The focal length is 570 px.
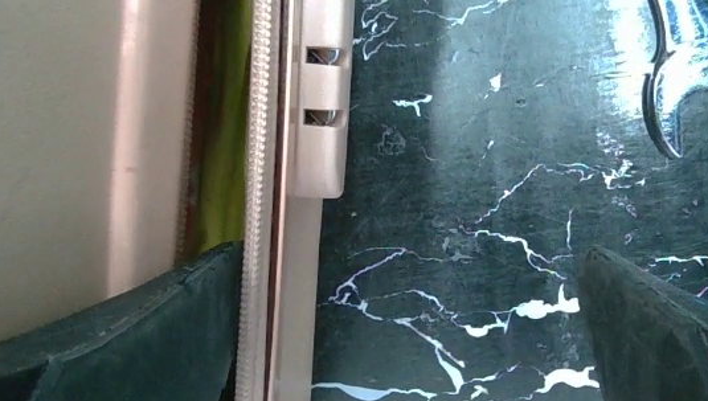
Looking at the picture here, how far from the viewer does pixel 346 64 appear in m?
0.160

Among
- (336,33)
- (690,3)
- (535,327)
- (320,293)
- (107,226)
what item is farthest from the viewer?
(320,293)

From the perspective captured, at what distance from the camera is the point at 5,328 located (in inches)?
4.30

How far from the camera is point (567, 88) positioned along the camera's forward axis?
8.67 inches

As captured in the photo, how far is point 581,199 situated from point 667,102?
0.050 meters

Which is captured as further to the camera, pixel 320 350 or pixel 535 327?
pixel 320 350

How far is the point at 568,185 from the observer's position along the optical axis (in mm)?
226

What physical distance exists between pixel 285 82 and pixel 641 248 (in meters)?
0.164

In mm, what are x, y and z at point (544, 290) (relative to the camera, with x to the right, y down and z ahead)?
(81, 38, 236)

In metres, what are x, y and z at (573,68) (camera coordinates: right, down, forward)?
(0.088, -0.053, 0.219)

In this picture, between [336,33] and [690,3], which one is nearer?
[336,33]

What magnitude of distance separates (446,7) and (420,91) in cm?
3.6

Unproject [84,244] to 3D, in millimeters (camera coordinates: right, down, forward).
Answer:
(-53, 9, 121)

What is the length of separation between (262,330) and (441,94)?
0.130 meters

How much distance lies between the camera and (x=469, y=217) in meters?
0.239

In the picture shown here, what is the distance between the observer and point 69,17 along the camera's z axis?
0.114m

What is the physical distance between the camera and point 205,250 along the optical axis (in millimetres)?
142

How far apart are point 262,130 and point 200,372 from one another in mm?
54

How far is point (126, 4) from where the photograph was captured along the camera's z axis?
0.404 feet

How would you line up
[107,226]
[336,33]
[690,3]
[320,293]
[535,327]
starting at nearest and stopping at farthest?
1. [107,226]
2. [336,33]
3. [690,3]
4. [535,327]
5. [320,293]

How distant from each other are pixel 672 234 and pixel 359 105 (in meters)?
0.140

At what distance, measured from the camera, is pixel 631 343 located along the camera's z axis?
10.7cm

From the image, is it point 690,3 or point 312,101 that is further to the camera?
point 690,3
